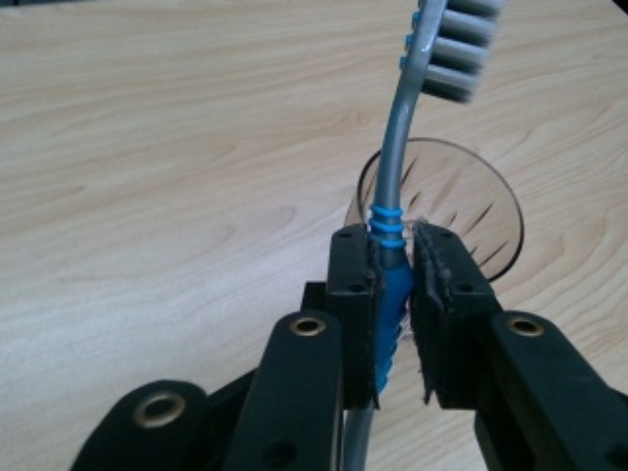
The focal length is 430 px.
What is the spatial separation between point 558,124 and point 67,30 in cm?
41.7

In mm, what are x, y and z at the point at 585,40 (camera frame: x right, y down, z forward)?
(305, -220, 451)

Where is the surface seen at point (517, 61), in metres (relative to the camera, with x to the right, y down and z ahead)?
(0.204, -0.175, 0.410)

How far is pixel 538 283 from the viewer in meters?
0.29

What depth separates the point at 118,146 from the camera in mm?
293

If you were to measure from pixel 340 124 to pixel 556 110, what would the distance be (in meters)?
0.22

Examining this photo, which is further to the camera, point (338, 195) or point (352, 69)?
point (352, 69)

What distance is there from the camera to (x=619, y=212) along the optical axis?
33.2 cm

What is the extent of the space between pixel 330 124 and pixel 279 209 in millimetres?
89

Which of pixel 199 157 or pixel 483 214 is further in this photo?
pixel 199 157

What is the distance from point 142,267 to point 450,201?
179 millimetres

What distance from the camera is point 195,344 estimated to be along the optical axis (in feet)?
0.78

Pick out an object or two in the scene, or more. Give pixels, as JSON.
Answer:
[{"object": "handle", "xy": [385, 314]}]

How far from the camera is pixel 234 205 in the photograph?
284mm

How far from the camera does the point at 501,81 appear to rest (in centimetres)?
39.1

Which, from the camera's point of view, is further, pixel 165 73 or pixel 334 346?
pixel 165 73

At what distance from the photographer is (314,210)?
0.953ft

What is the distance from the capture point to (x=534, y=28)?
0.45 meters
